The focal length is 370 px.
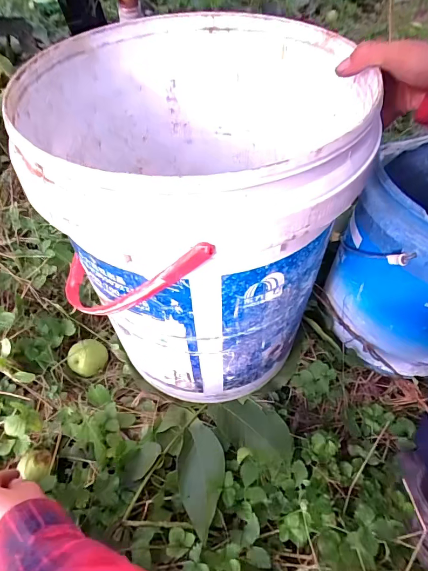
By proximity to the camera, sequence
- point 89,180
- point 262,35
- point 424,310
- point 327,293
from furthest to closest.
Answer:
point 327,293 > point 424,310 > point 262,35 > point 89,180

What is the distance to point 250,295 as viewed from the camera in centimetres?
32.2

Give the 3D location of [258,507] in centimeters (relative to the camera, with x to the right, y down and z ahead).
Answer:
(5.0, 24.8, 41.1)

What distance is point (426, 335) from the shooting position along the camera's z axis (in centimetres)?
46.4

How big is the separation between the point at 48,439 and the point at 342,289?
448 millimetres

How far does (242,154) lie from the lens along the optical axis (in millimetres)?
515

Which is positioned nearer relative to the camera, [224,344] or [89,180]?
[89,180]

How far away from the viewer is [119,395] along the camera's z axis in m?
0.513

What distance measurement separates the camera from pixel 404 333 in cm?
47.6

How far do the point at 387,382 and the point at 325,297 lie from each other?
0.508 ft

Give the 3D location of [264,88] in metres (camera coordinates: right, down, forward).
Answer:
(0.060, -0.234, 0.450)

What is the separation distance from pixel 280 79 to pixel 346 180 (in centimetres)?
23.0

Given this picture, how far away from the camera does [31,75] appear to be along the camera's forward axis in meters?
0.334

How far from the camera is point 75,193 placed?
241mm

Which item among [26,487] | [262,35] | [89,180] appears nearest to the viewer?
[89,180]

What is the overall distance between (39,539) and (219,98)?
1.589 ft

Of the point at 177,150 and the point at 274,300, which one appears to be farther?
the point at 177,150

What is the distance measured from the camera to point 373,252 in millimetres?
466

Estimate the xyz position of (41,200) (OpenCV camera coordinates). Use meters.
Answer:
(-0.129, -0.063, 0.279)

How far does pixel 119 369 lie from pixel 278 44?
45.2cm

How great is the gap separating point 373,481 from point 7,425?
1.419 feet

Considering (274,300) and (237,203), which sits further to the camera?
(274,300)

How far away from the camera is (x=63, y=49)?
362 millimetres
